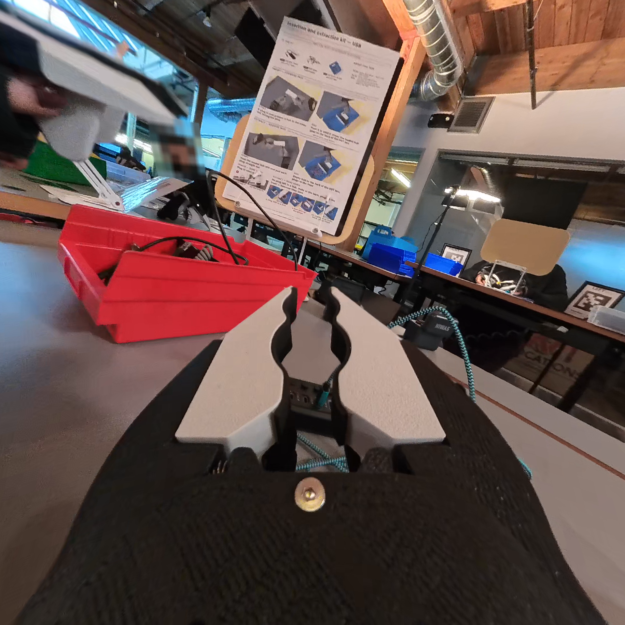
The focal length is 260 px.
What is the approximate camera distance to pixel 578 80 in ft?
8.928

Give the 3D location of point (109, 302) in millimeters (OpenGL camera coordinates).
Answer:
(-186, 9, -241)

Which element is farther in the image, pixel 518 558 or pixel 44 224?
pixel 44 224

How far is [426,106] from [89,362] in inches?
194.29

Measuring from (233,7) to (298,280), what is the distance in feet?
18.342

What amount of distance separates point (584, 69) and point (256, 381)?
4.580 metres

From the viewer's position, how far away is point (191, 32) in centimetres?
461.5

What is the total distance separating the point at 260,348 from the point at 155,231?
43.1 centimetres

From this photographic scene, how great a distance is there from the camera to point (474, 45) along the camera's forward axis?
3134 mm

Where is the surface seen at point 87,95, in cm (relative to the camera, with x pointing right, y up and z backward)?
(-12.5, 12.0, -14.5)

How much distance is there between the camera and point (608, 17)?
239.2 cm

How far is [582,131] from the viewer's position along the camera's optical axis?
276.2 cm

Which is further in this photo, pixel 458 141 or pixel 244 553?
pixel 458 141

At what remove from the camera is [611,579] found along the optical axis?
0.201m

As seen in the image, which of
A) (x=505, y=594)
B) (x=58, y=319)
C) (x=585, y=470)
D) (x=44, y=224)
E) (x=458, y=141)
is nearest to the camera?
(x=505, y=594)

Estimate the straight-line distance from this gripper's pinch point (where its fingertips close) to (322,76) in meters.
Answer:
0.696

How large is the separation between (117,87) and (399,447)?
225 millimetres

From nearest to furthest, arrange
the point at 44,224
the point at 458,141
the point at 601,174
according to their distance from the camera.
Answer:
the point at 44,224, the point at 601,174, the point at 458,141

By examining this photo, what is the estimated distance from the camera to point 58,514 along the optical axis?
134 millimetres

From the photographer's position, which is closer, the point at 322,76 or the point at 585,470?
the point at 585,470

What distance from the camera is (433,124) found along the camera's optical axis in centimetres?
361.3

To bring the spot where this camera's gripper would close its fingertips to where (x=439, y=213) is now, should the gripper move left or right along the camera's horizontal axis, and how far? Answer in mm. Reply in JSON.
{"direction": "right", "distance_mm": 1847}

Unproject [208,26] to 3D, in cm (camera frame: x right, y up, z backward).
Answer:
(-167.2, 458.9, -420.3)

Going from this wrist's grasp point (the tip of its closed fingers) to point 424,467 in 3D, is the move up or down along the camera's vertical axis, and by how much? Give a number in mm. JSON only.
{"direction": "down", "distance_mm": 48}

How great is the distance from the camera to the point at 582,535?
0.233 meters

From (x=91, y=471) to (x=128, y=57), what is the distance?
7.437 m

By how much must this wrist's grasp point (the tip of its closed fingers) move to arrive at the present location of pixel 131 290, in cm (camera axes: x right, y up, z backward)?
(-17.2, 0.7, -9.5)
